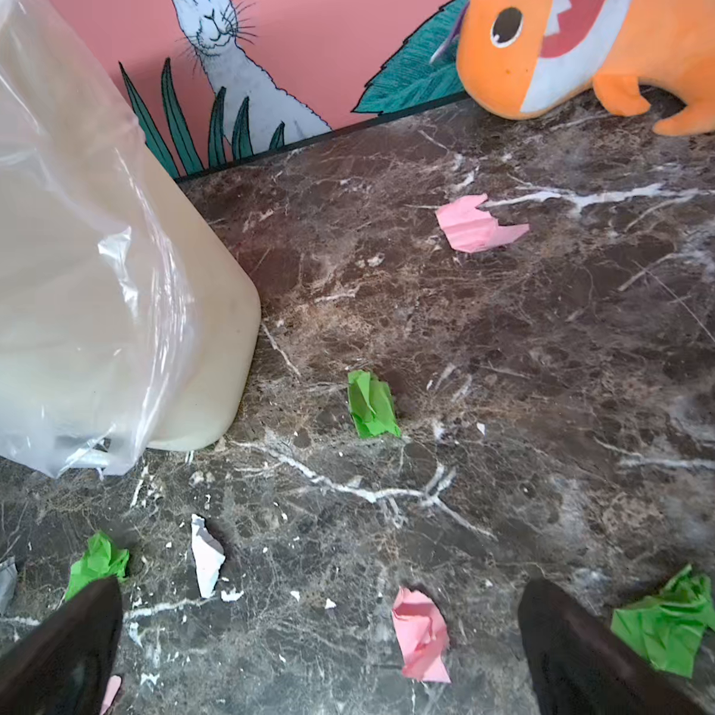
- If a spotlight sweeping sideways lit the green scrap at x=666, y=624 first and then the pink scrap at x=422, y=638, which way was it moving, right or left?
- Left
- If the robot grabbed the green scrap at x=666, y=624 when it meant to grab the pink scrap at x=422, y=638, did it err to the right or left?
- Right
